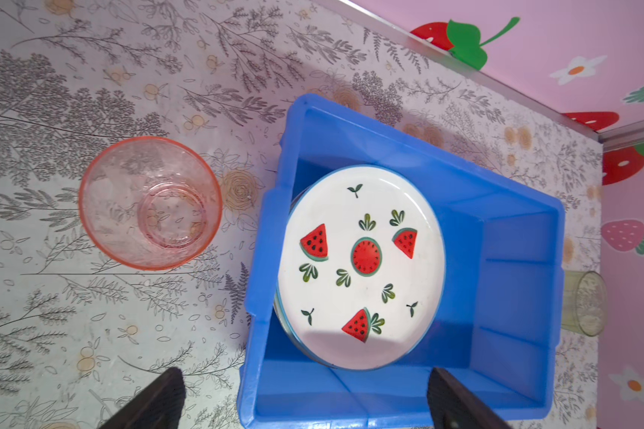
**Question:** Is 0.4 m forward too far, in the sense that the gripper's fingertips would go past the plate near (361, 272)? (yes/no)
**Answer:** Yes.

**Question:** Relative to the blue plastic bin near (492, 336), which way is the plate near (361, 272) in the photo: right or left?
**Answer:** left

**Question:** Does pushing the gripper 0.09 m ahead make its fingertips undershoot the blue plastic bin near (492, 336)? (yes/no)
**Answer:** Yes.

